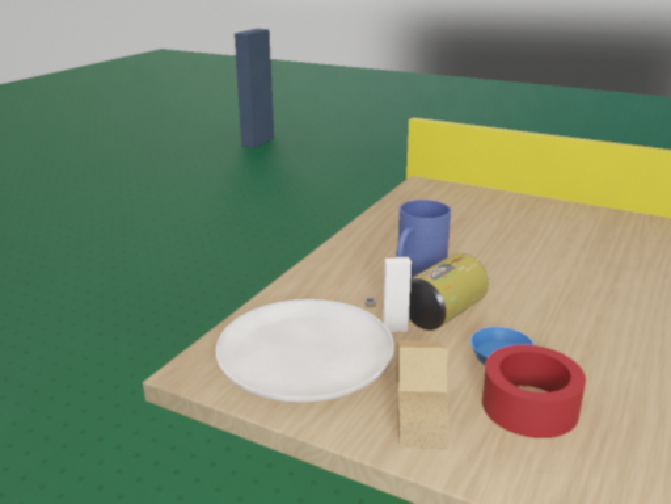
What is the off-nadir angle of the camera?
Around 64 deg.

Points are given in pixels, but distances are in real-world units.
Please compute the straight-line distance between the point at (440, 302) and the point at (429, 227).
Around 6 inches.

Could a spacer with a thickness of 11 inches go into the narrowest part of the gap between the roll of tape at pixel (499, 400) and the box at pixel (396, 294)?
No.

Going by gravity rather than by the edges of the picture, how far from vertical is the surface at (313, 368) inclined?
Around 90 deg.

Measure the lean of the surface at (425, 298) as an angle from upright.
Around 0 deg.

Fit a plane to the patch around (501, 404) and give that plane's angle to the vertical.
Around 0 deg.

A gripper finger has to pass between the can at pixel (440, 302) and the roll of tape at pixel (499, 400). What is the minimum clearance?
Around 4 inches.

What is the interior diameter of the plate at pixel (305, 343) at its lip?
Around 8 inches.

